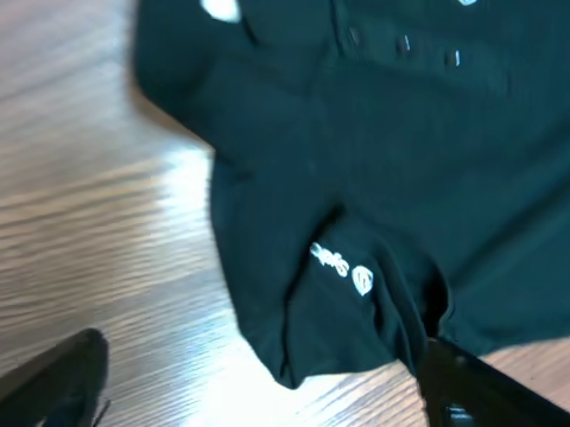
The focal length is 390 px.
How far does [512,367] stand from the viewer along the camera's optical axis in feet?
1.085

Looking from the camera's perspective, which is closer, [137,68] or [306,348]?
[137,68]

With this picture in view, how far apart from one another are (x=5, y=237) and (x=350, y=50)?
9.02 inches

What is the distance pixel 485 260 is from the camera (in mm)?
304

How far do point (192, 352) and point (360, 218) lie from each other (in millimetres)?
139

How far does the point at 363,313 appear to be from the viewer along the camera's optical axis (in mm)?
266

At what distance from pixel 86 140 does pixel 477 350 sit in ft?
1.051

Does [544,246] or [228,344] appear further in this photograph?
[544,246]

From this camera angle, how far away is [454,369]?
8.0 cm

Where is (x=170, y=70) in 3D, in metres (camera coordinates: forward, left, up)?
(0.210, 0.064, 0.079)

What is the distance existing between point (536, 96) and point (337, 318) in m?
0.227

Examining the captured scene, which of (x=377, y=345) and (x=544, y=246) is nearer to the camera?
(x=377, y=345)

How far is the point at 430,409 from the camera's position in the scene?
91 mm

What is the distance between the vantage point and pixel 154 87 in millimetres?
208

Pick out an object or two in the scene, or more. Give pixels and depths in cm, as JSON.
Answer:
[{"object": "clothes", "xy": [361, 203], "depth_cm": 26.3}]

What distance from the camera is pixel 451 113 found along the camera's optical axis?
278 millimetres

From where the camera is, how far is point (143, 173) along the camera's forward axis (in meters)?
0.216

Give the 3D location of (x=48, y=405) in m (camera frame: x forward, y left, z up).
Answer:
(0.069, 0.044, -0.036)
